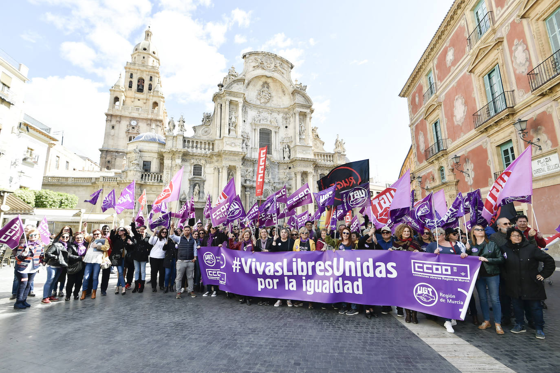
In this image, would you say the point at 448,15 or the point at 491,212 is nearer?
the point at 491,212

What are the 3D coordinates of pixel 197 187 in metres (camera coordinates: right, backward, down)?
(-8.95, -27.16, 0.13)

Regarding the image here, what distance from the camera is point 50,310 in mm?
6152

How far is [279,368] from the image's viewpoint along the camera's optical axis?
3.51 meters

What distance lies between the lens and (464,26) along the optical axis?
51.1ft

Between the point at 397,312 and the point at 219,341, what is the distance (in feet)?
13.3

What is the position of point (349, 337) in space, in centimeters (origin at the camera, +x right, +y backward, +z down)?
(124, -451, 272)

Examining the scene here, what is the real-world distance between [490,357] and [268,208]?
29.0 ft

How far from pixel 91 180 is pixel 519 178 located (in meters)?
33.2

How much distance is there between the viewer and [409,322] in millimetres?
5258

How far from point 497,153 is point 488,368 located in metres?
13.6

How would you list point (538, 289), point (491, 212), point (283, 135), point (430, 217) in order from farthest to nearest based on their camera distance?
point (283, 135), point (430, 217), point (491, 212), point (538, 289)

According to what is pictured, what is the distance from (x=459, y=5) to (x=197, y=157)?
85.1ft

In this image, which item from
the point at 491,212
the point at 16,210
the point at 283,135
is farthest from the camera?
the point at 283,135

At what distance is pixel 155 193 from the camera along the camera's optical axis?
27.0 meters

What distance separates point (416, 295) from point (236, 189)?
2411 cm

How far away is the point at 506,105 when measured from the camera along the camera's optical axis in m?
12.3

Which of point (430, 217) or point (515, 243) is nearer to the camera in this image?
point (515, 243)

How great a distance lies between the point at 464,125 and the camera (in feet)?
51.1

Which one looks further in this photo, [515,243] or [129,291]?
[129,291]

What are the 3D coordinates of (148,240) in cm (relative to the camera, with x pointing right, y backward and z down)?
(-446, -849, 184)

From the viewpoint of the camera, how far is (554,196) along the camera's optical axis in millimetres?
10141

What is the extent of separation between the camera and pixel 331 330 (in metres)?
4.87
